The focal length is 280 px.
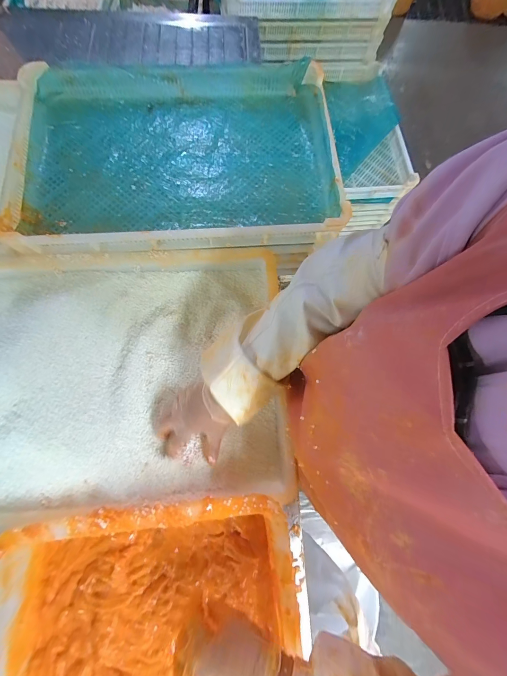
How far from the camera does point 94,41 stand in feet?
2.570

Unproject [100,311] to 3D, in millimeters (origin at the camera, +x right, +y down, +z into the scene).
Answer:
(-276, -49, 502)

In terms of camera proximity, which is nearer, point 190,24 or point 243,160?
point 243,160

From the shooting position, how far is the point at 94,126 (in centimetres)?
54.6

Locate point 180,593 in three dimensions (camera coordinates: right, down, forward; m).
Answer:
(-0.103, 0.355, 0.408)

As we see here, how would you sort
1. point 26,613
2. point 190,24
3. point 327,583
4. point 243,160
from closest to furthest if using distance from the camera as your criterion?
point 26,613 < point 243,160 < point 327,583 < point 190,24

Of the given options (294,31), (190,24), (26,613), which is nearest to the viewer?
(26,613)

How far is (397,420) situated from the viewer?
0.630 ft

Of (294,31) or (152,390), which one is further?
(294,31)

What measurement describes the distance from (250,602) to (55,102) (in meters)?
0.937

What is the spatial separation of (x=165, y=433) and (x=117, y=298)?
10.28 inches

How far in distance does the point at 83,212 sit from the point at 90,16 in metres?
0.855

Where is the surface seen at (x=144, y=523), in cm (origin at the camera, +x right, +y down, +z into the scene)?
(-14.1, 23.8, 37.3)

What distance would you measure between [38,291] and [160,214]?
251mm

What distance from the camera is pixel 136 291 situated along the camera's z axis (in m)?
0.526

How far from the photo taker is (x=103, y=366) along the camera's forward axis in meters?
0.484

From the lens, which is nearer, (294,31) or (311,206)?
(311,206)

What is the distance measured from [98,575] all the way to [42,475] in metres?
0.160

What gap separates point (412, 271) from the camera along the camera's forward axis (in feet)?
0.733

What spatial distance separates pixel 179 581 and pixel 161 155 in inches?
28.10

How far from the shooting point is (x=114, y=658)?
390 millimetres

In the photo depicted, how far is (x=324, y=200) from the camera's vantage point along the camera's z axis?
1.704 feet

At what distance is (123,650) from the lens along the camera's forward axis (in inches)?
15.40
